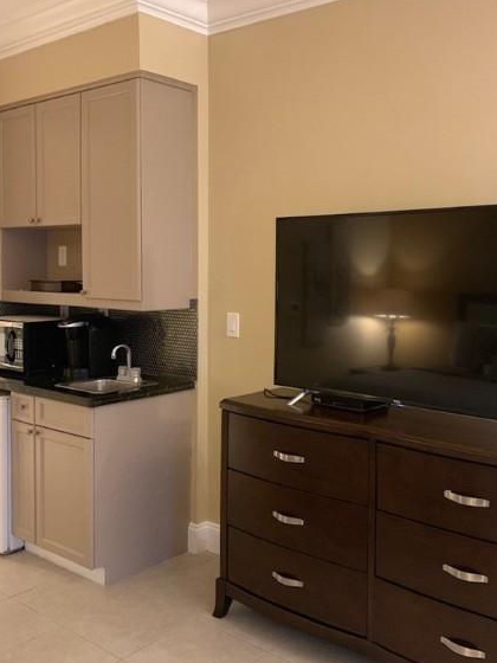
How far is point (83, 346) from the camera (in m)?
3.771
